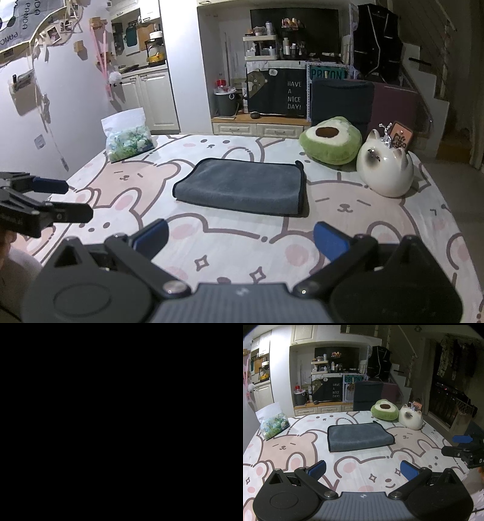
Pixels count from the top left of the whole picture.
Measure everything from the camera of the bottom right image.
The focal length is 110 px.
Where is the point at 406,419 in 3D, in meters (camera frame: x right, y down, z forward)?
(0.264, -0.096, 0.646)

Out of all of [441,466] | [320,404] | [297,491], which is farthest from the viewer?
[320,404]

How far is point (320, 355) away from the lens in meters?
1.785

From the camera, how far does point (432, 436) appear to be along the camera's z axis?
0.615 m

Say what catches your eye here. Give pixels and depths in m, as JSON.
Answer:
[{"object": "green avocado-shaped plush cushion", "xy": [384, 410], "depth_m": 0.657}]

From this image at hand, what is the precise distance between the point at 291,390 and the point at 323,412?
0.833 metres

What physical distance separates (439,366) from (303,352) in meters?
2.778

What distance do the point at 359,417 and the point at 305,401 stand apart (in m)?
1.866

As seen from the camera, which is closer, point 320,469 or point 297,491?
point 297,491

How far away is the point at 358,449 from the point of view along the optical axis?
47.6 cm

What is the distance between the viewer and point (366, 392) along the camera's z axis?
1315mm

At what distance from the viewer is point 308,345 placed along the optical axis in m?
1.484

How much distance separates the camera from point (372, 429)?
587 mm

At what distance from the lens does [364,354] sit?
1816mm

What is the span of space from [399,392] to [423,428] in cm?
195.6

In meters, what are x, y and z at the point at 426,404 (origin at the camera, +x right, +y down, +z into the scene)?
(1.783, -0.875, 2.736)

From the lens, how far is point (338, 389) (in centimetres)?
207.5

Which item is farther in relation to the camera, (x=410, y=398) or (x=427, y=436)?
(x=410, y=398)
